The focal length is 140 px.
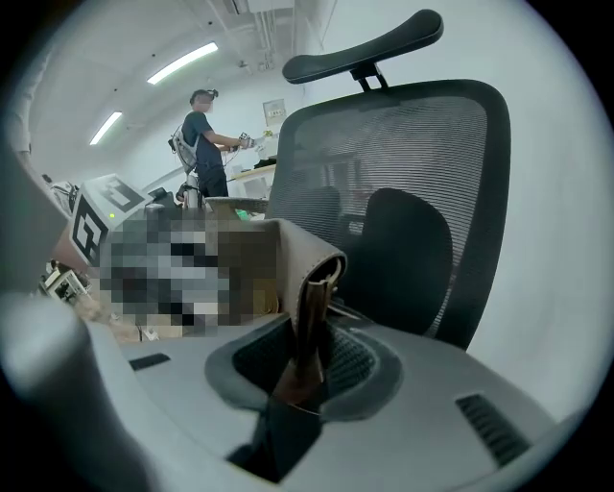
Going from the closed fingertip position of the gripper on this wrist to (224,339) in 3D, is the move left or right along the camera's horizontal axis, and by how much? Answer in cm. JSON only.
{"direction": "left", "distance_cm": 3.4}

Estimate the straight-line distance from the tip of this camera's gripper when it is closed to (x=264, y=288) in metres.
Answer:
0.043

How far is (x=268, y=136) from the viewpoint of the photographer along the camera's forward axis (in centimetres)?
137.1

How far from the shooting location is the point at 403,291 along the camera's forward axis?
16.6cm

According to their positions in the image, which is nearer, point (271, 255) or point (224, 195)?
point (271, 255)

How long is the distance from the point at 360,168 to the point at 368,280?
181mm

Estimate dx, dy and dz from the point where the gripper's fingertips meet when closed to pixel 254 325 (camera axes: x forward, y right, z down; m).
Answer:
(-0.025, -0.026, -0.001)

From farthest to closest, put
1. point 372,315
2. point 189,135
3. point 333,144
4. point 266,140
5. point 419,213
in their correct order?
point 266,140
point 189,135
point 333,144
point 372,315
point 419,213

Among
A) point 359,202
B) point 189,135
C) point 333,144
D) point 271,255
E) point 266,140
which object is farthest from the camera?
point 266,140

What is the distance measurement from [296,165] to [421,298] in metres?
0.343

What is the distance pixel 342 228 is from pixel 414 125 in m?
0.226

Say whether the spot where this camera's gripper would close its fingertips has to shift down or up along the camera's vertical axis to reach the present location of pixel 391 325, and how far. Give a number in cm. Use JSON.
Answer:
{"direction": "down", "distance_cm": 6.1}

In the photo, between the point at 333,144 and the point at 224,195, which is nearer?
the point at 333,144

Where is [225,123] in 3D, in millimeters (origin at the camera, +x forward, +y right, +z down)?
(2344, -1750, -2571)

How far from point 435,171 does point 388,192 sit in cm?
7.8

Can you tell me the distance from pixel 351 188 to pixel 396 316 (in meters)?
0.205

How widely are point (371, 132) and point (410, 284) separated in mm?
268

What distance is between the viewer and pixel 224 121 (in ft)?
7.587

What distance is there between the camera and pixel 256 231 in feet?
0.437

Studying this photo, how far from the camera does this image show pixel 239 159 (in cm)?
240.0

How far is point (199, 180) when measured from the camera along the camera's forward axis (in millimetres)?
1156

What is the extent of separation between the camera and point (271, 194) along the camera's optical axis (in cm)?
34.4

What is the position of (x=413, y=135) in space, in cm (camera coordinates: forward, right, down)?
(17.4, 17.4, -17.8)

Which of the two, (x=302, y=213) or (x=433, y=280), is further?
(x=302, y=213)

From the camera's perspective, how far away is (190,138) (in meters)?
0.926

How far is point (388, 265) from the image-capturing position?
0.182m

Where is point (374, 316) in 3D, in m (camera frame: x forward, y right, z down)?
(0.186, 0.097, 0.106)
